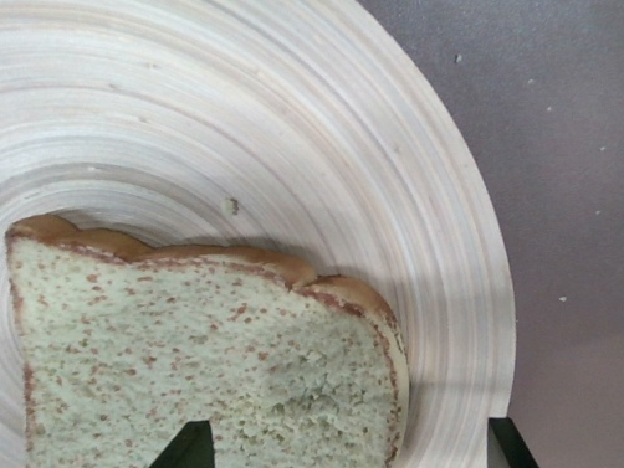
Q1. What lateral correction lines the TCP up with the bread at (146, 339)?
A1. Left by 7.0 cm

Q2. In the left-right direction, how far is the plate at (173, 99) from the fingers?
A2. Left by 5.3 cm

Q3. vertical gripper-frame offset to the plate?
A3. Up by 10.8 cm

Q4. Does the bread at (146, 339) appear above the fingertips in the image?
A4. Yes

